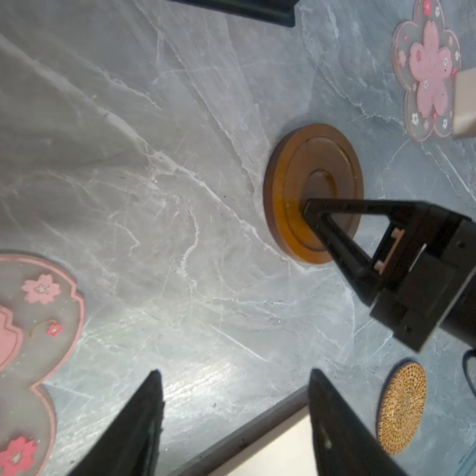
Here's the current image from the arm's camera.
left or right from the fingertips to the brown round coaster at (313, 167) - Right
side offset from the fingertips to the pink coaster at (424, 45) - 22.2cm to the right
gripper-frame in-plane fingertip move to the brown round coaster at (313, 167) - 6.5cm to the right and 3.5cm up
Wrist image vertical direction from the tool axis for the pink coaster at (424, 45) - Up
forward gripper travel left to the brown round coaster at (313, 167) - 15.4cm
